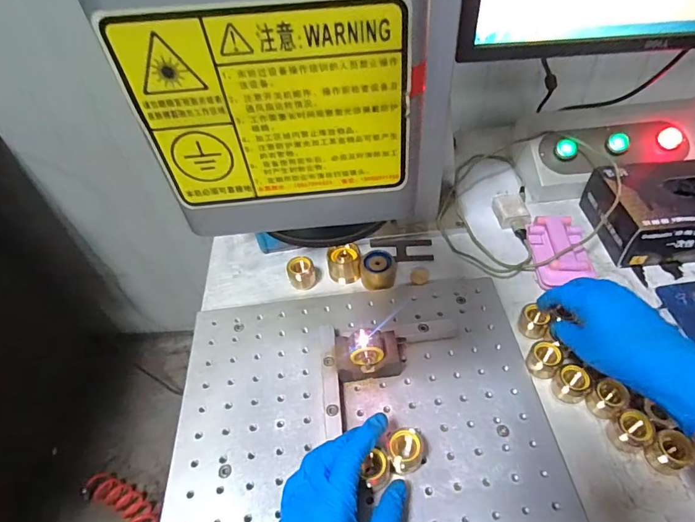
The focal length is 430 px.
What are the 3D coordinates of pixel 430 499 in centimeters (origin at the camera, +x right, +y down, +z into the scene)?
(6.9, 19.7, 34.4)

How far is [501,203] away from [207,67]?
0.489 m

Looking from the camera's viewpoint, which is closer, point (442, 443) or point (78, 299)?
point (442, 443)

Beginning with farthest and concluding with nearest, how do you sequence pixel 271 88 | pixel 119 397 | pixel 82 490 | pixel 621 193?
pixel 119 397, pixel 82 490, pixel 621 193, pixel 271 88

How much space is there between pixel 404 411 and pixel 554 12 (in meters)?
0.531

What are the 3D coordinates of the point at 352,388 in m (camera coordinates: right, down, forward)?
(0.006, 0.124, 0.414)

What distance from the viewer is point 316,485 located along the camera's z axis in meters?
0.311

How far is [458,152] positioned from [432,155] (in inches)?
8.80

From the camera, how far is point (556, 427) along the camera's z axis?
1.236 feet

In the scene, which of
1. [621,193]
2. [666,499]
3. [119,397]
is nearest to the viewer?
[666,499]

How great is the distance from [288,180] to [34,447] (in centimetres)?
111.9

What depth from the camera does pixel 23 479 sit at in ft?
3.076

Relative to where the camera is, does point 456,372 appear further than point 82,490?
No

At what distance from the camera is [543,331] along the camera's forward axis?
432 millimetres

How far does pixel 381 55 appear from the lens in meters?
0.133

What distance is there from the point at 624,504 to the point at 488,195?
15.50 inches

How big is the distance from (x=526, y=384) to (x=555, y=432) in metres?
0.049

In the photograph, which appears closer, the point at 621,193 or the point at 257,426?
the point at 257,426

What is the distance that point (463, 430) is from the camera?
37.8 centimetres

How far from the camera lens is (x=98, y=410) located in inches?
44.15

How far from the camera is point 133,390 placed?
1.212 meters

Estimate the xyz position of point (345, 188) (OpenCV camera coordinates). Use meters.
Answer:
(0.000, -0.028, 0.169)

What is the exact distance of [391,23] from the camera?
12.6 centimetres
